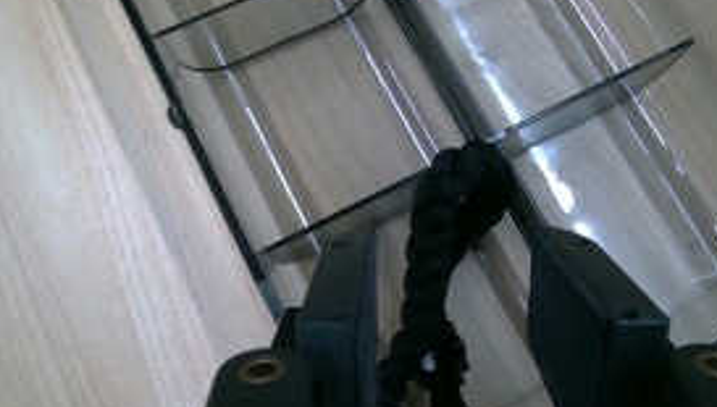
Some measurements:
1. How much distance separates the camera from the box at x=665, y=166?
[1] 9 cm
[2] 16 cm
2
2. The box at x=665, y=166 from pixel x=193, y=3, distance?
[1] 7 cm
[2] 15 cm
2
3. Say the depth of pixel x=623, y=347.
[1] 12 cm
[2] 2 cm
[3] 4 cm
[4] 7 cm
4
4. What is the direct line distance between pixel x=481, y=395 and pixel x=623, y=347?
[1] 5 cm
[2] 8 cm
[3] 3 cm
2
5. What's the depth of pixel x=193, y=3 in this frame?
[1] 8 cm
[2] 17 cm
2
